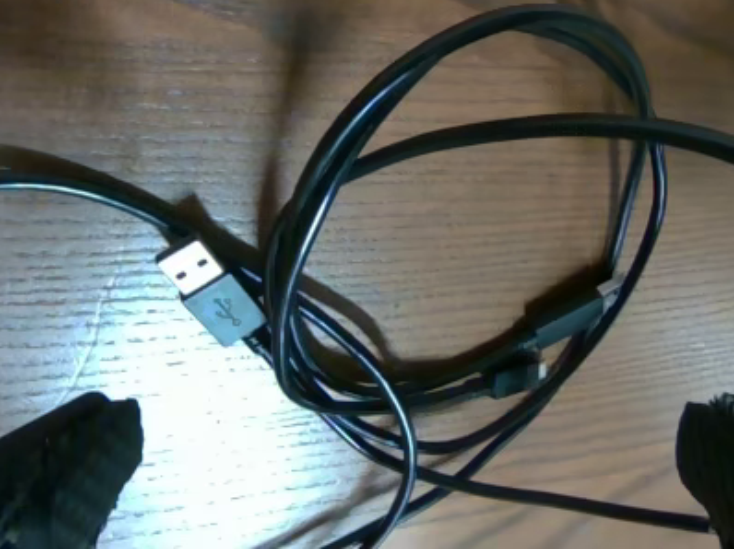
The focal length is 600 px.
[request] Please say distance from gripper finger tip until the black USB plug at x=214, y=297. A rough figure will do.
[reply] Measured at the fingertips, my distance to the black USB plug at x=214, y=297 is 8 centimeters.
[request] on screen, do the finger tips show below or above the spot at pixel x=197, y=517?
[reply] In the frame, the finger tips are above the spot at pixel x=197, y=517.
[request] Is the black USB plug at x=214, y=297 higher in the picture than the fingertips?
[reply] Yes.
